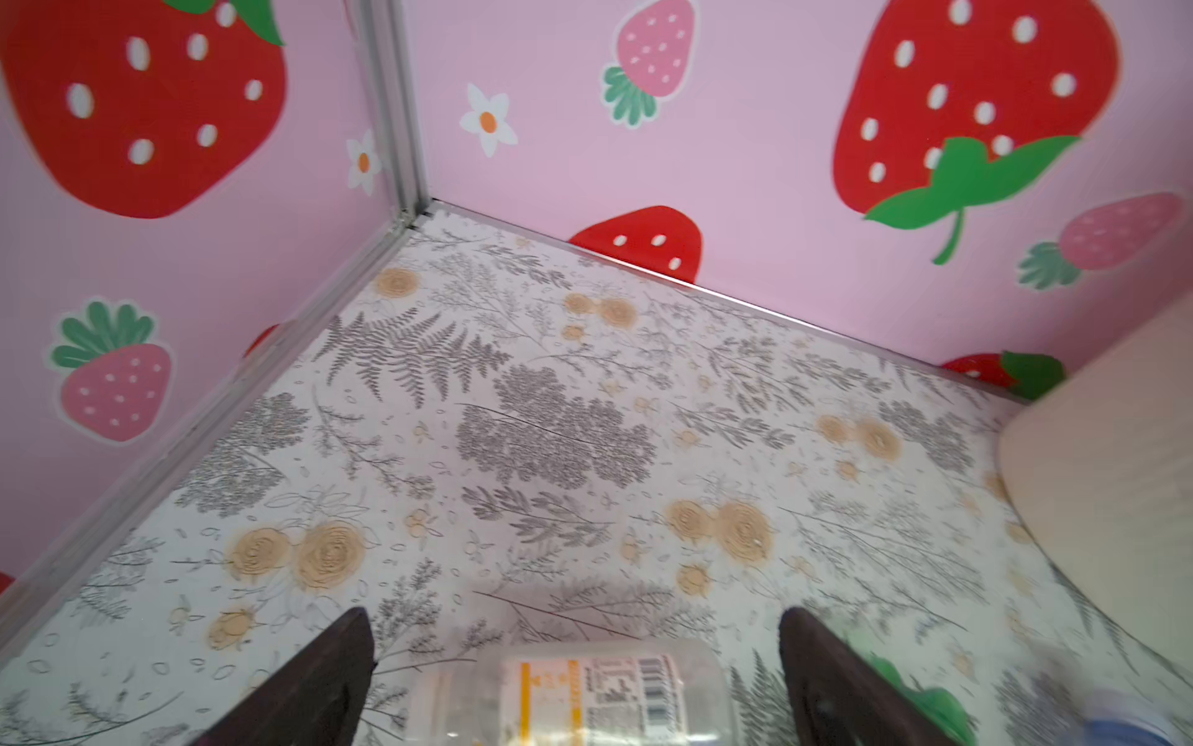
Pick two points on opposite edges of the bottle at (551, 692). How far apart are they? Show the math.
Real span ≈ 15.0 cm
Edges: (412, 692), (728, 692)
Span in pixels = 728 − 412 = 316 px
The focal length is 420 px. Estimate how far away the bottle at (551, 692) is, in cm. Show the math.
Distance = focal length × real span / span in pixels = 420 × 15.0 / 316 = 19.9 cm
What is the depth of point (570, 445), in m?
0.33
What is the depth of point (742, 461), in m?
0.34
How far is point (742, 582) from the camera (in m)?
0.28
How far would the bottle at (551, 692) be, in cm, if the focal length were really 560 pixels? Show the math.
Distance = focal length × real span / span in pixels = 560 × 15.0 / 316 = 26.6 cm
